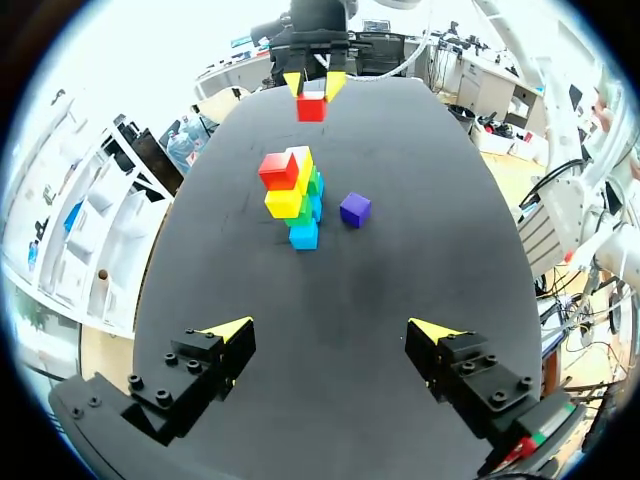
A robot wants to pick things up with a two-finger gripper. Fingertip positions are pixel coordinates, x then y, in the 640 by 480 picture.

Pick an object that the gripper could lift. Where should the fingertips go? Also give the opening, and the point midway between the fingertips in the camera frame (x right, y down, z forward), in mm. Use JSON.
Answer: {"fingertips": [[359, 193], [361, 237]], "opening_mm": 76, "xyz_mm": [43, -42, 288]}

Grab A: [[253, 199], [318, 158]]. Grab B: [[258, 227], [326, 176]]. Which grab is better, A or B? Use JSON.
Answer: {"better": "A", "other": "slips"}

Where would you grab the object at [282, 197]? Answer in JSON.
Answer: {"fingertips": [[256, 180], [321, 169]]}

